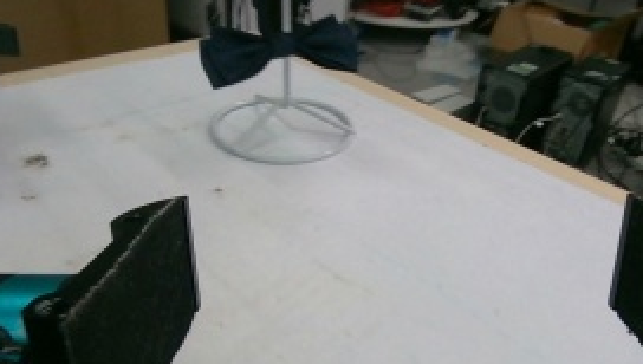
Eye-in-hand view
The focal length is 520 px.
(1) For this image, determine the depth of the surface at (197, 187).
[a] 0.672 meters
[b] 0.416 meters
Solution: [b]
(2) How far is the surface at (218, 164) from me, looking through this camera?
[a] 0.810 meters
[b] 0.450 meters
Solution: [b]
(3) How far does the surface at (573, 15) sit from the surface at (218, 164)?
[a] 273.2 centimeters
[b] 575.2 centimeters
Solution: [a]
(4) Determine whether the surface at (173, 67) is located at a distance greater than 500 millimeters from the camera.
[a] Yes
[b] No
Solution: [a]
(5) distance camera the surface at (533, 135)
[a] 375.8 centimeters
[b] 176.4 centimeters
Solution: [b]
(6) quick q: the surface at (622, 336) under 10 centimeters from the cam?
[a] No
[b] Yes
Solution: [a]
